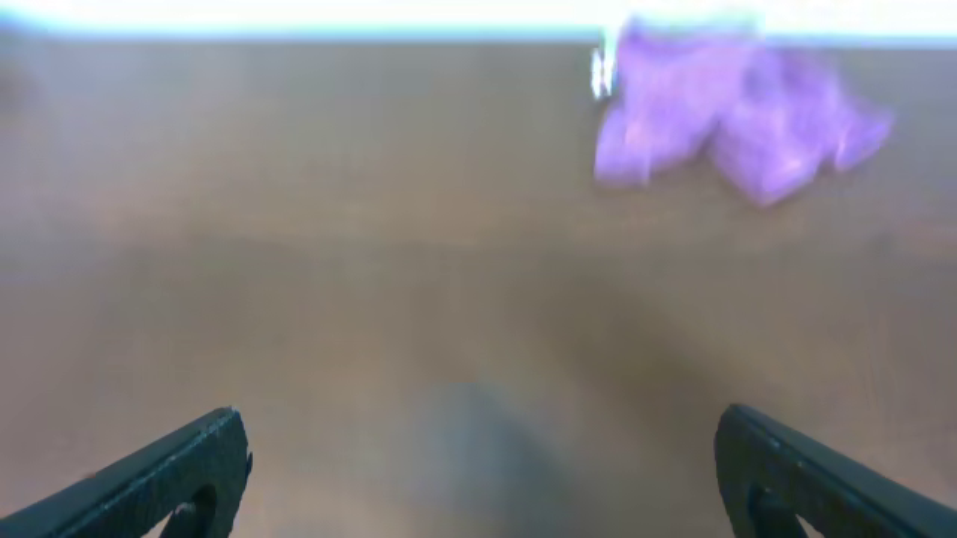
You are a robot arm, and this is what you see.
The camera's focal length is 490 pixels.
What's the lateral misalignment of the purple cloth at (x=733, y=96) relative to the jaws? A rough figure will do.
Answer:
right by 20 centimetres
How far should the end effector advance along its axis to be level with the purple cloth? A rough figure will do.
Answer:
approx. 34 centimetres
